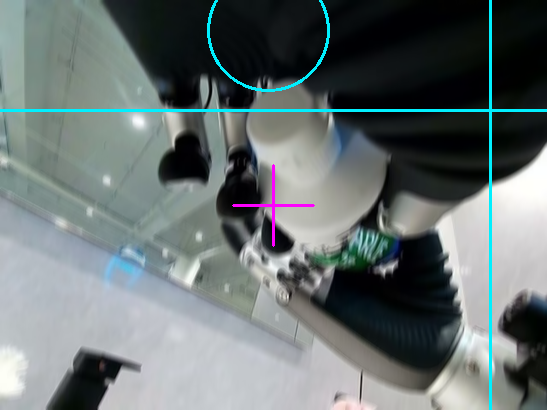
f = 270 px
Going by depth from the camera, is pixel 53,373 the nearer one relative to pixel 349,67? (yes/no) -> No.
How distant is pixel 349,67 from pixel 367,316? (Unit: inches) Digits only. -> 5.2
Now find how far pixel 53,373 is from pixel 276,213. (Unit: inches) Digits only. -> 15.0
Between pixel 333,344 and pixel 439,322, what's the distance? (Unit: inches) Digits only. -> 2.3
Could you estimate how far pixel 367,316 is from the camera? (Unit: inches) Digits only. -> 5.8
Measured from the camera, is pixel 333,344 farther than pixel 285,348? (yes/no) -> No.
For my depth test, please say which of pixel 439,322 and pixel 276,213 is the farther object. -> pixel 439,322
